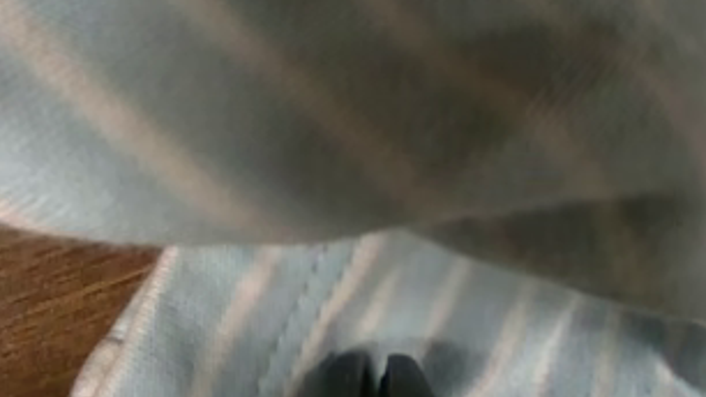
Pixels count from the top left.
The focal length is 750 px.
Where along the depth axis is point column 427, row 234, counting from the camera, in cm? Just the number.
10.0
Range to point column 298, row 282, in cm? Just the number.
9.6
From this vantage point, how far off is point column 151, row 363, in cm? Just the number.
9.2
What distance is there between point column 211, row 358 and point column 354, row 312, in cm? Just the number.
1.9
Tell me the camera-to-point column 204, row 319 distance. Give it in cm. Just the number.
9.3
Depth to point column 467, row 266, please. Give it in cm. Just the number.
10.3
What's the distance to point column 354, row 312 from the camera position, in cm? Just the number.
9.8
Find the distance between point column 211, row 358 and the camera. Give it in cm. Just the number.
9.5
